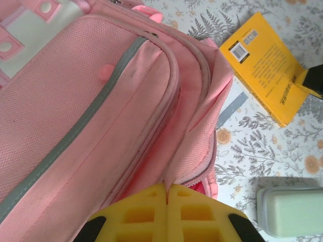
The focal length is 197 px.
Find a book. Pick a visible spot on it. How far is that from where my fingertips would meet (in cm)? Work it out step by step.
Where the fingertips would meet: pixel (167, 193), depth: about 9.4 cm
Book: pixel (265, 65), depth: about 40.5 cm
Ahead = object depth - fingertip depth = 40.5 - 9.4 = 31.1 cm
Right of the fingertips: about 21.0 cm
Down from the fingertips: about -15.0 cm
Total distance = sqrt(ahead^2 + right^2 + down^2) = sqrt(31.1^2 + 21.0^2 + (-15.0)^2) = 40.4 cm
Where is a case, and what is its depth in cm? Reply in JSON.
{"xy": [292, 211], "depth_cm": 32.5}
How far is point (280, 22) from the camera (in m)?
0.459
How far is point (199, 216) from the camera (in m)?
0.073
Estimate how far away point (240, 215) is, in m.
0.063
